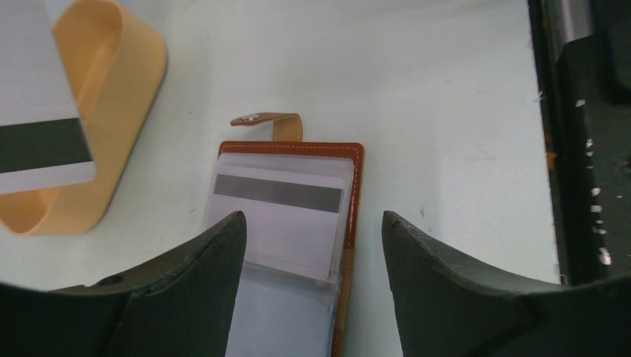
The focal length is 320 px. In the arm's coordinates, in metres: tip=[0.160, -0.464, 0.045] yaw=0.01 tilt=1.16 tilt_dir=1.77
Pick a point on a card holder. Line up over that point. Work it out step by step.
Card holder: at (259, 278)
Where the gripper would land: (330, 222)
Gap right in the image ≈ -0.046 m
Gap up in the image ≈ -0.030 m
Image right, in the arm's axes = (cos(yaw), sin(yaw)) = (cos(0.01), sin(0.01)) = (1.000, 0.010)
Image up, in the arm's axes = (-sin(yaw), cos(yaw)) = (-0.010, 1.000)
Move = gap right × image right + gap up × image up = -0.046 × (1.000, 0.010) + (-0.030) × (-0.010, 1.000) = (-0.046, -0.030) m
Goal = tip + move = (0.160, -0.464) + (-0.046, -0.030) = (0.114, -0.494) m
Length of the move = √((-0.046)² + (-0.030)²) = 0.055 m
Lined up to begin with (within 0.02 m)? 0.055 ≥ 0.02, so no
